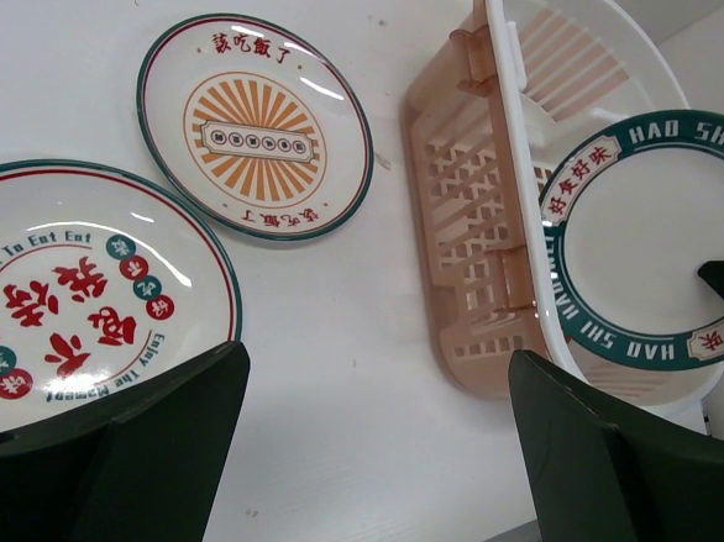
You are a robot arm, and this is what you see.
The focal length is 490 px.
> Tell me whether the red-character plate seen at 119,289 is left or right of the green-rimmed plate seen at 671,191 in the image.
Left
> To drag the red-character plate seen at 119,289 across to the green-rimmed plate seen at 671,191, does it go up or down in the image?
Up
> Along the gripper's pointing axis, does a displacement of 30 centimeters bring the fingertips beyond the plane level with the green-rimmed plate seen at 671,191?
Yes
